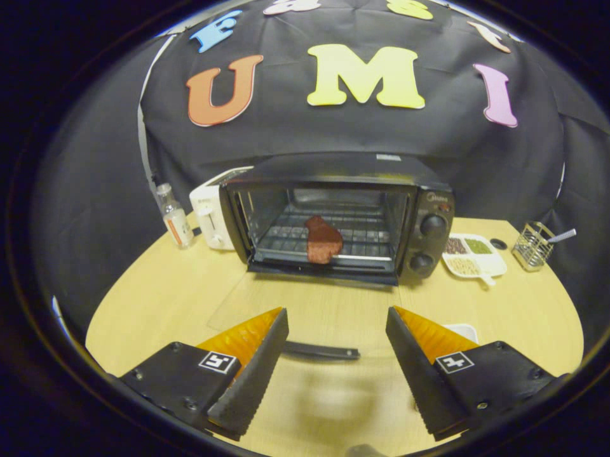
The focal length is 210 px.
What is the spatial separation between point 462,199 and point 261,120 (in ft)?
2.41

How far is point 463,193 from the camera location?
52.5cm

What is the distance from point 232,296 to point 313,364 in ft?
0.66

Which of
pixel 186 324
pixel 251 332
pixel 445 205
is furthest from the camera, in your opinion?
pixel 186 324

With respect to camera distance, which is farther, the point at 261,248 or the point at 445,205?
the point at 261,248

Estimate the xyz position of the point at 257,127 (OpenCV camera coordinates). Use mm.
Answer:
(-166, -365, 568)

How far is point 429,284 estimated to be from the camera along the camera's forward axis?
11.86 inches

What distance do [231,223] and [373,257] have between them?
246 millimetres

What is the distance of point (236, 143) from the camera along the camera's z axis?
599mm

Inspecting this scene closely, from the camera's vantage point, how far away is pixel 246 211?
33.8 cm

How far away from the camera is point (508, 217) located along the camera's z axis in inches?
19.63

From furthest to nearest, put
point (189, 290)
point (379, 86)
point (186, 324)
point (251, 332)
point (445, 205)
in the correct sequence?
point (379, 86) > point (189, 290) > point (186, 324) > point (445, 205) > point (251, 332)

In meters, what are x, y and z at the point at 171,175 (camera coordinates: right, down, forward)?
(-0.554, -0.242, 0.668)

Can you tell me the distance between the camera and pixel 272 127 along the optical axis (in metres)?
0.56

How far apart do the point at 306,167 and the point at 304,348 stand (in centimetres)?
30.4

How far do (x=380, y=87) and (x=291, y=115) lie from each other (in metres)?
0.29

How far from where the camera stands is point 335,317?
27.6cm

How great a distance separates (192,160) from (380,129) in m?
0.66

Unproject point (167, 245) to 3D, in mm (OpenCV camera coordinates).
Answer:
(-439, 58, 530)

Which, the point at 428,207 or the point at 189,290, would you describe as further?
the point at 189,290

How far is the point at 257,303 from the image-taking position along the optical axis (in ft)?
1.05

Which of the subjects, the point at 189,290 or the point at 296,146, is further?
the point at 296,146

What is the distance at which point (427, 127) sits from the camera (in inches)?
17.95
